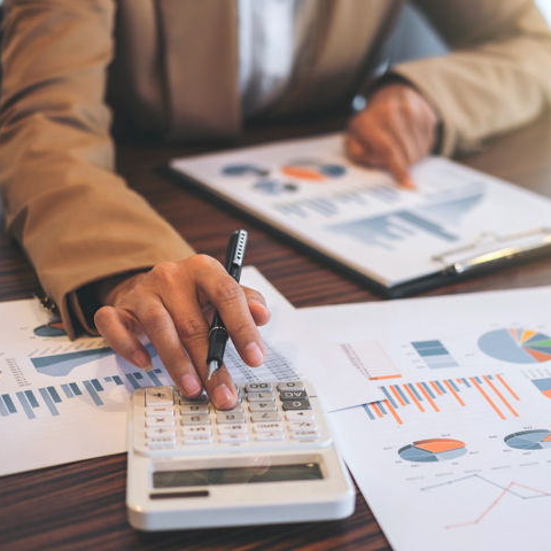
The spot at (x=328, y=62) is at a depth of 56 inches.
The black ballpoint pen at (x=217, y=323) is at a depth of 31 inches.
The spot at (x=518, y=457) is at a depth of 29 inches.
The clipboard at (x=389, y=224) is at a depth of 42 inches.
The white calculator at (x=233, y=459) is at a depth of 28 inches.
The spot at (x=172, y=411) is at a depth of 29 inches.
